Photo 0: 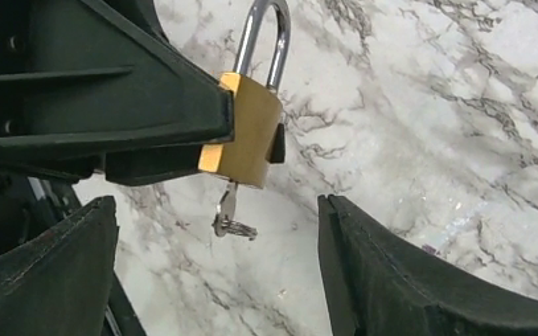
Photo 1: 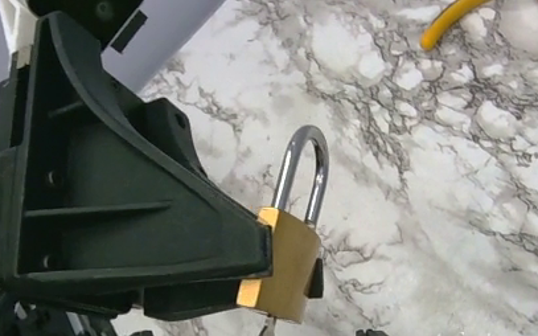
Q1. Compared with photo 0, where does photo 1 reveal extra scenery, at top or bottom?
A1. top

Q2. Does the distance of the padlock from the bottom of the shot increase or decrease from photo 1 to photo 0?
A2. increase

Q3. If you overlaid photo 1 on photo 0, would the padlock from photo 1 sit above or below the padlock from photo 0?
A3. below

